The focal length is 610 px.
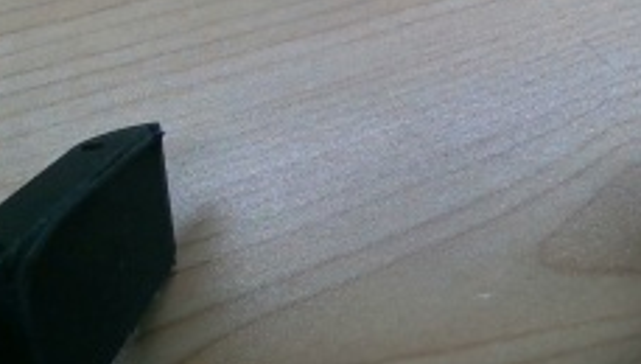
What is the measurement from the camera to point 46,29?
0.124m

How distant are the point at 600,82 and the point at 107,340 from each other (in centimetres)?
9.4

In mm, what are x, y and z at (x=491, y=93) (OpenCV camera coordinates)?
(32, -17, 112)

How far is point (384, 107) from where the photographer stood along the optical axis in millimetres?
113

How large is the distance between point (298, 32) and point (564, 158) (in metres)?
0.056

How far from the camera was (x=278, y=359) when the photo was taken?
0.322 feet

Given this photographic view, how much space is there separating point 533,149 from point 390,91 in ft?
0.093

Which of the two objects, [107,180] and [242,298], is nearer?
[107,180]

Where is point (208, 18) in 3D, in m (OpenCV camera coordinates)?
(-0.022, -0.033, 0.123)

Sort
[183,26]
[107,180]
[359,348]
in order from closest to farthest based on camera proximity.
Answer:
1. [107,180]
2. [359,348]
3. [183,26]

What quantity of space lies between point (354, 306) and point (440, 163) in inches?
1.15

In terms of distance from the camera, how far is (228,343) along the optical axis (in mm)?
100

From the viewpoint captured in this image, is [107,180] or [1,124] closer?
[107,180]

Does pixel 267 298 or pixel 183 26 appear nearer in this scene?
pixel 267 298

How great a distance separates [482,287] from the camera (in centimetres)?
9.9

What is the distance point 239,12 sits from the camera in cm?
12.3

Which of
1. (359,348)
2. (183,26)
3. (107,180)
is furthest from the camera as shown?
(183,26)

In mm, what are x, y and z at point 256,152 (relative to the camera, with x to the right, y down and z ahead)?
(-11, -5, 111)

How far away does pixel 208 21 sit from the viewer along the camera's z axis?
122 mm

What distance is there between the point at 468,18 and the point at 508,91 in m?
0.018

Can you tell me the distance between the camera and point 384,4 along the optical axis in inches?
4.76

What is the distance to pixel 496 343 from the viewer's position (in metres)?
0.096

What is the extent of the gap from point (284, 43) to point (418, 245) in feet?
0.156
